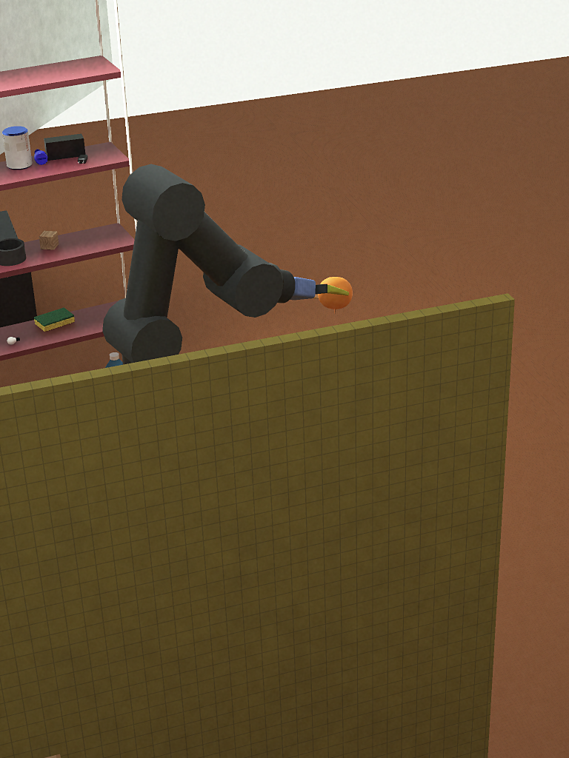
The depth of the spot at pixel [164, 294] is 2.49 m.
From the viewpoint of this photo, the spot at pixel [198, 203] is 2.43 m away.
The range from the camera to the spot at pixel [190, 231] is 2.45 m.
